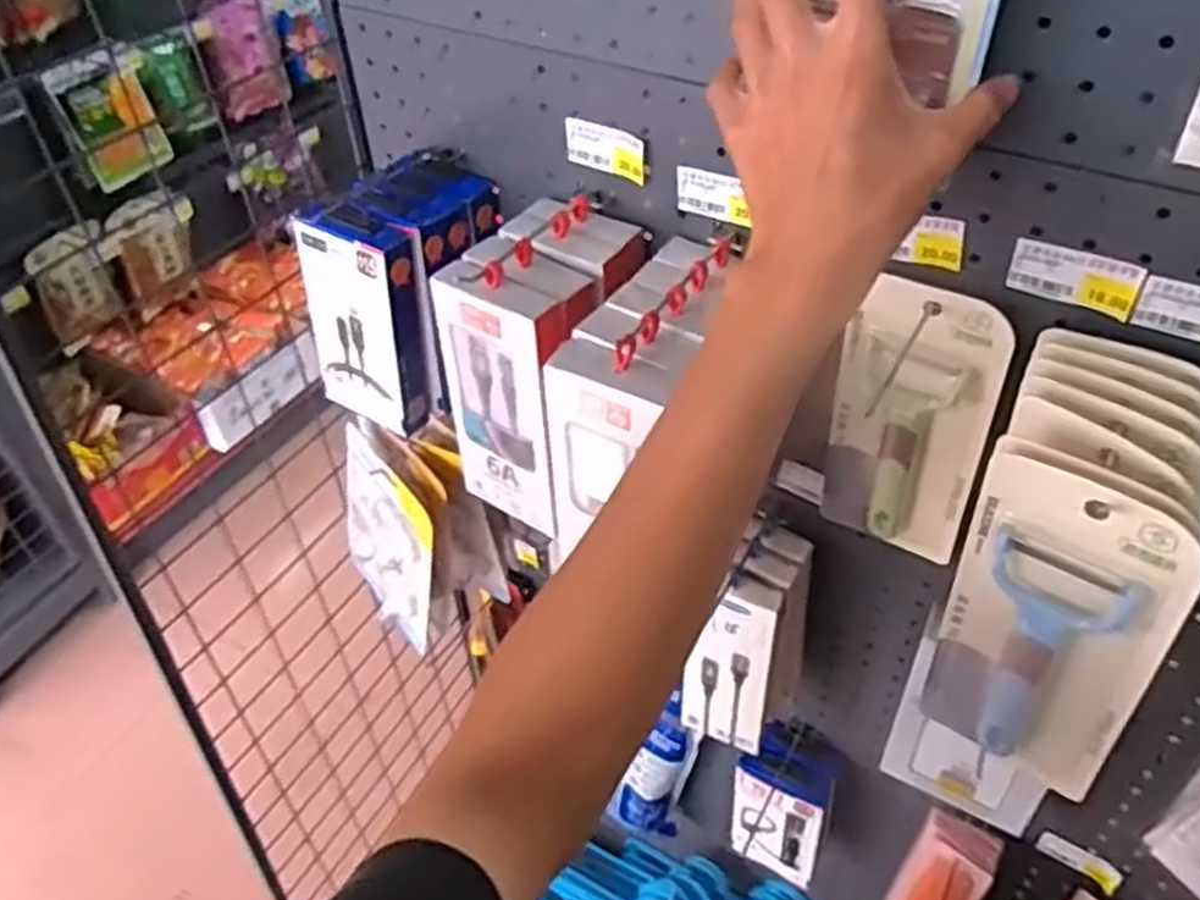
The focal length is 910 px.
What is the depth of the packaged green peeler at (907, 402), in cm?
54.9
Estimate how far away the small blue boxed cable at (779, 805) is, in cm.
84.5
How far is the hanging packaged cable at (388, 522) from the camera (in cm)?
75.1
